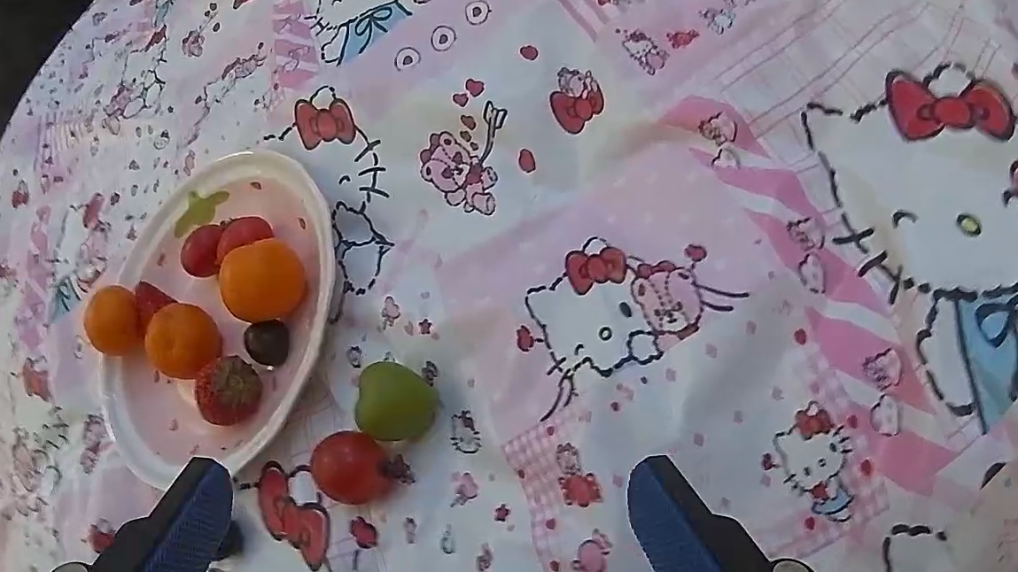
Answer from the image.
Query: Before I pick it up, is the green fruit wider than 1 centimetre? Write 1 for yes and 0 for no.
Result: 1
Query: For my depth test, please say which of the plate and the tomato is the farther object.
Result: Ranking the plate and the tomato by depth, the farther comes out as the plate.
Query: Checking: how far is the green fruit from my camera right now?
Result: The camera sees the green fruit at a depth of 20.6 centimetres.
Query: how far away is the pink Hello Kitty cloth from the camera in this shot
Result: Looking through the camera, the pink Hello Kitty cloth is about 17.4 centimetres away.
